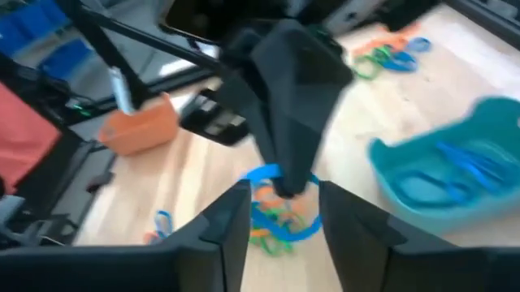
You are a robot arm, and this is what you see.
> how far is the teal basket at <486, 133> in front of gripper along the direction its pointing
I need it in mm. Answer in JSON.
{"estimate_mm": 178}
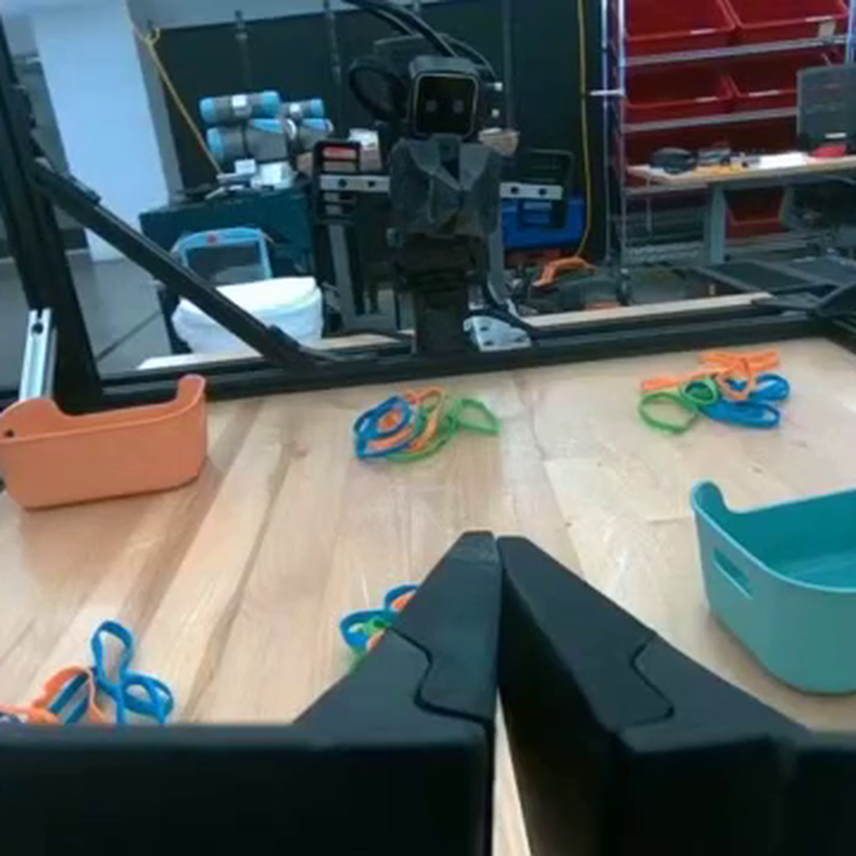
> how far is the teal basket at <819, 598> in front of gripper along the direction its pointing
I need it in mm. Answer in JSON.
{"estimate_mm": 149}
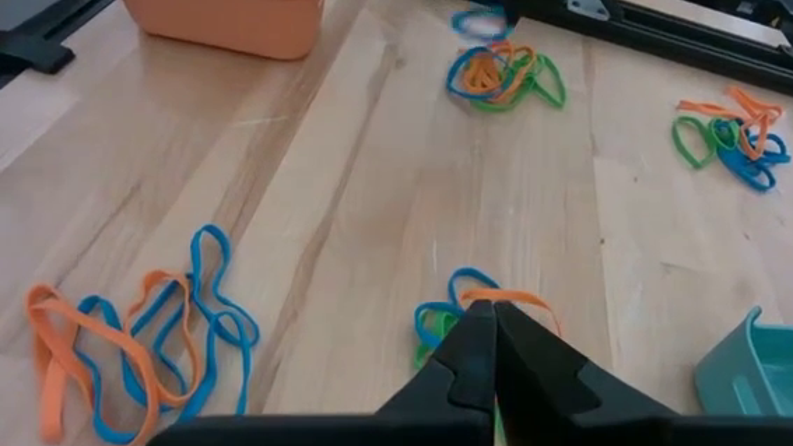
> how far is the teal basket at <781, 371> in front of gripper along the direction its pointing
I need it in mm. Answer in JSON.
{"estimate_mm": 150}
